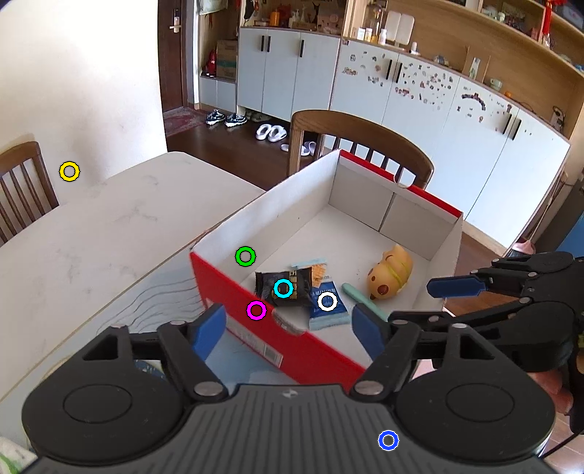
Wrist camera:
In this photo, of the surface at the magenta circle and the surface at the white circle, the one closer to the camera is the surface at the magenta circle.
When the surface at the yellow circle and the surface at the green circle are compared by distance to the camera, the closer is the surface at the green circle.
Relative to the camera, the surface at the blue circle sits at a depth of 4.1 cm.
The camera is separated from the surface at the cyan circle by 29.7 cm.
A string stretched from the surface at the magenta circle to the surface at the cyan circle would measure 8.9 cm.
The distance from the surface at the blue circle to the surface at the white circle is 27.3 cm.
